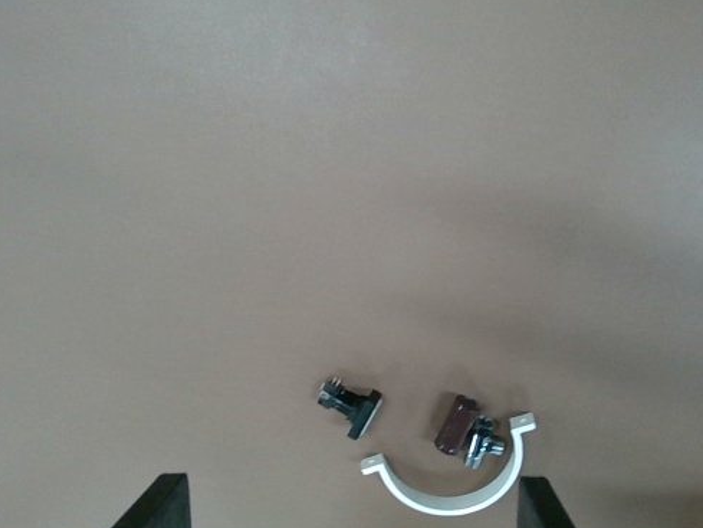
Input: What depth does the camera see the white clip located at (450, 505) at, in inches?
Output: 24.2 inches
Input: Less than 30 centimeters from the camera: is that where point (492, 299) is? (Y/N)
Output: N
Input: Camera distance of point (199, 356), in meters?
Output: 0.626 meters
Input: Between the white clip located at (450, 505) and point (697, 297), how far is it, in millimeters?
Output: 350 millimeters
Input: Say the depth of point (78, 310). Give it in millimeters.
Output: 630 millimeters
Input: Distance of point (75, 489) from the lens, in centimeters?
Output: 68.9 centimeters
